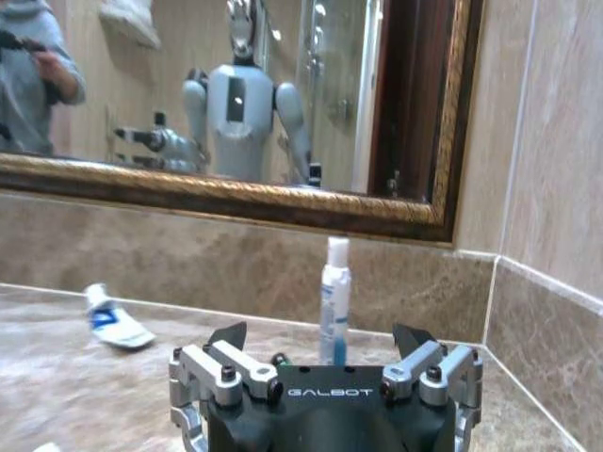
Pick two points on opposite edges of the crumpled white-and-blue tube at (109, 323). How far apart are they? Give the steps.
True span ≈ 5.7 cm
Opposite edges: (97, 336), (123, 310)
Apparent span = √((123 - 97)² + (336 - 310)²) = 37 px
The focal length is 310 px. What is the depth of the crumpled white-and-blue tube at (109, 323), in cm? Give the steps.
Distance = focal length × true span / apparent span = 310 × 5.7 / 37 = 47.8 cm
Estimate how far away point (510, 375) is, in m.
0.462
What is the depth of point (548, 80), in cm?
45.1
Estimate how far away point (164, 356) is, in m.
0.415
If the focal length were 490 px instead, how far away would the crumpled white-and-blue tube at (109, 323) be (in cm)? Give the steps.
Distance = focal length × true span / apparent span = 490 × 5.7 / 37 = 75.5 cm
